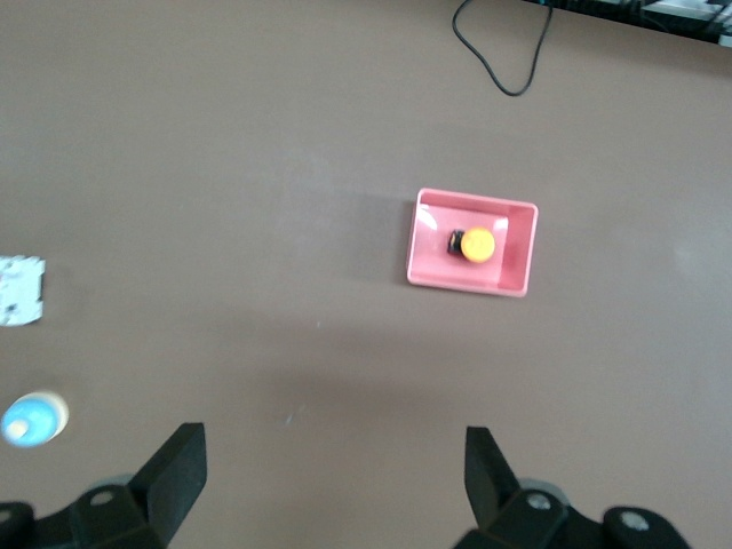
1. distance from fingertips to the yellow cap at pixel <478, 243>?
0.376 m
